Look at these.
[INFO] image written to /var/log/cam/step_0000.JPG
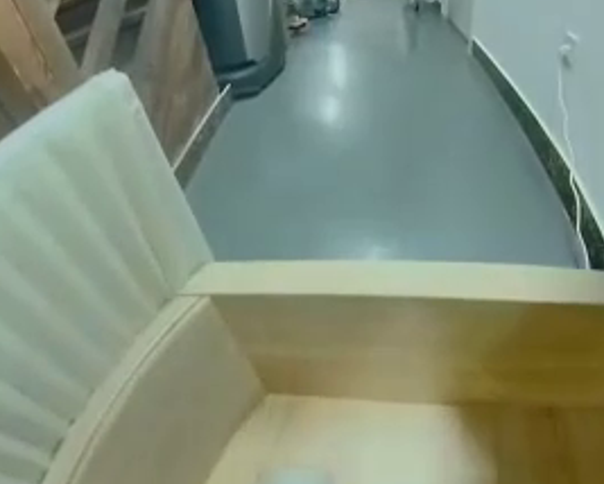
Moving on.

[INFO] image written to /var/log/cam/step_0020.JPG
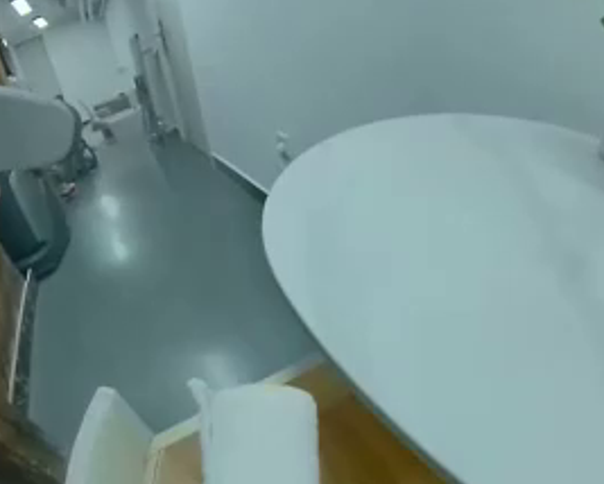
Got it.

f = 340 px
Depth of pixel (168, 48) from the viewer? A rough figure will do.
Its depth is about 279 centimetres.
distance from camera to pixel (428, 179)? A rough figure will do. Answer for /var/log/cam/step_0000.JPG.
Roughly 118 centimetres.
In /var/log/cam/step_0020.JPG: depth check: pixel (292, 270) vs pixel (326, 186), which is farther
That would be pixel (326, 186).
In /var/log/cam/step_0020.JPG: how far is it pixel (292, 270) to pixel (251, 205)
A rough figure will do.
184 centimetres
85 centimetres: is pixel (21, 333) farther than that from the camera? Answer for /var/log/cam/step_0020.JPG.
Yes
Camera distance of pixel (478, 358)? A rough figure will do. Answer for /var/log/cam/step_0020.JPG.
Around 13 centimetres.
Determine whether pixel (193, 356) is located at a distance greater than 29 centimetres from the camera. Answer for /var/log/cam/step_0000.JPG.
No
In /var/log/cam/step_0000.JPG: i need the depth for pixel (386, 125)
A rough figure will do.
Roughly 146 centimetres.
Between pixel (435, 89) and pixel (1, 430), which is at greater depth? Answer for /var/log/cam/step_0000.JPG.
It's pixel (435, 89).
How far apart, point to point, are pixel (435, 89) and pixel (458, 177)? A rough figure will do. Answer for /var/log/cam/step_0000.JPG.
I get 76 centimetres.
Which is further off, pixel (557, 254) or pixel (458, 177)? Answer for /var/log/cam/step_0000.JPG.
The farther one is pixel (458, 177).
